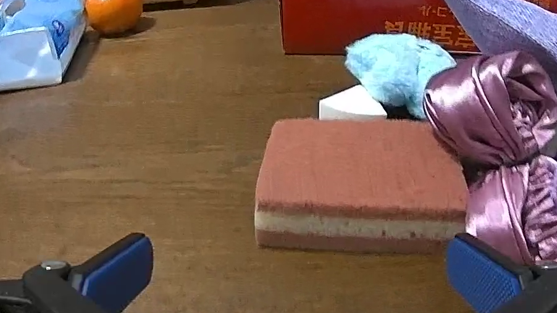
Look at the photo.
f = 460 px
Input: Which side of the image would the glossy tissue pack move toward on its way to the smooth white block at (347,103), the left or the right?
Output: right
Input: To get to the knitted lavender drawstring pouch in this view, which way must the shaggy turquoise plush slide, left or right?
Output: right
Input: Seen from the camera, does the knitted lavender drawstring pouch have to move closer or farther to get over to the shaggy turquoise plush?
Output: farther
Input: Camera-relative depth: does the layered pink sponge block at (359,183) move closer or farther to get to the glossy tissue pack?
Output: farther
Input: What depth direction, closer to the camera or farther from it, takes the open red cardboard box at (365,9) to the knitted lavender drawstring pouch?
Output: closer
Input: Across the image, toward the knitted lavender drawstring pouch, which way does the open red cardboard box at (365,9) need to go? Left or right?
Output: right
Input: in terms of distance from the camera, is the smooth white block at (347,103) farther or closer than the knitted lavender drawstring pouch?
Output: farther
